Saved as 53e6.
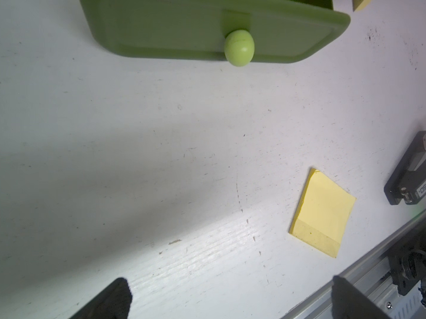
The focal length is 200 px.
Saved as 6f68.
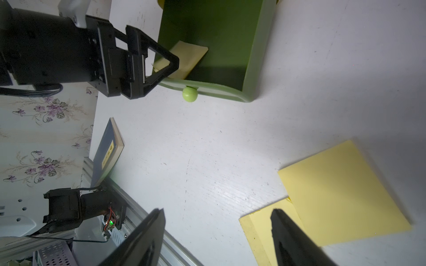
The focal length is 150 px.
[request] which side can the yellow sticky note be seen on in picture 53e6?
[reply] right
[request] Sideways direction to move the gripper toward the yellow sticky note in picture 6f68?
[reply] right
